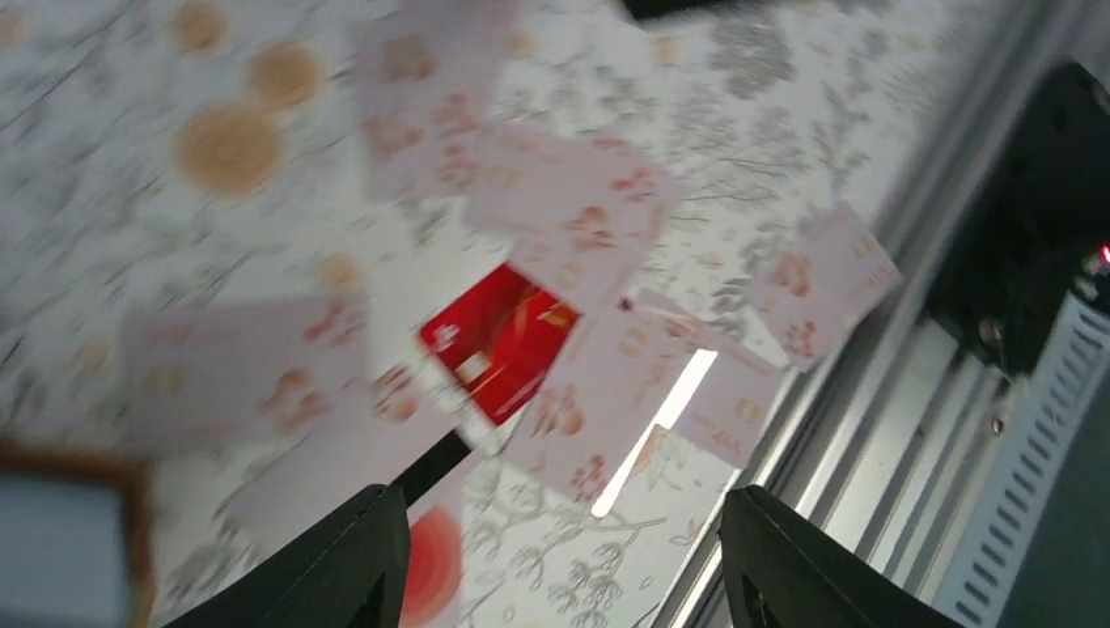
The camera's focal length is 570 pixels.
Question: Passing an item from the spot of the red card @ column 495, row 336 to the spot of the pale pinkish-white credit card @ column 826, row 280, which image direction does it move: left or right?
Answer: Right.

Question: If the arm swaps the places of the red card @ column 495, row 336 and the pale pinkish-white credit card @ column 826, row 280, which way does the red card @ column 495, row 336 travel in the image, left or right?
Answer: Right.

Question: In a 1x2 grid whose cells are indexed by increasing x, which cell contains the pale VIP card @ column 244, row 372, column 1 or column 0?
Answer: Column 0.

